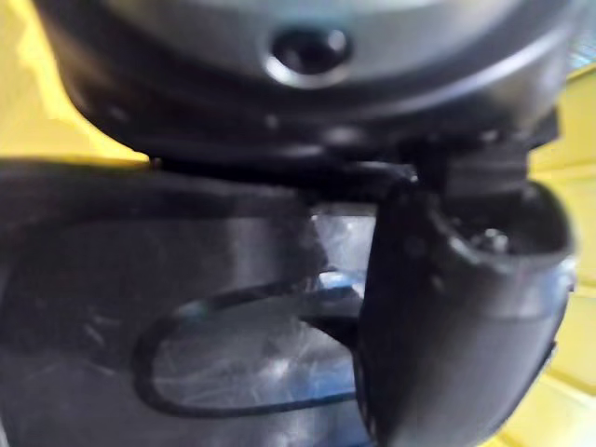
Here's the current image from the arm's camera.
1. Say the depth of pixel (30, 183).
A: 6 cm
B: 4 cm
A
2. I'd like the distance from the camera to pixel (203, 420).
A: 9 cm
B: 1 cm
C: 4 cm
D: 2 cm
A
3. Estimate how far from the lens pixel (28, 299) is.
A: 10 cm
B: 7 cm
B
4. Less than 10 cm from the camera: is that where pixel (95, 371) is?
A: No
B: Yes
B
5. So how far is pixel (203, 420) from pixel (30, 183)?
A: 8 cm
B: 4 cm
A
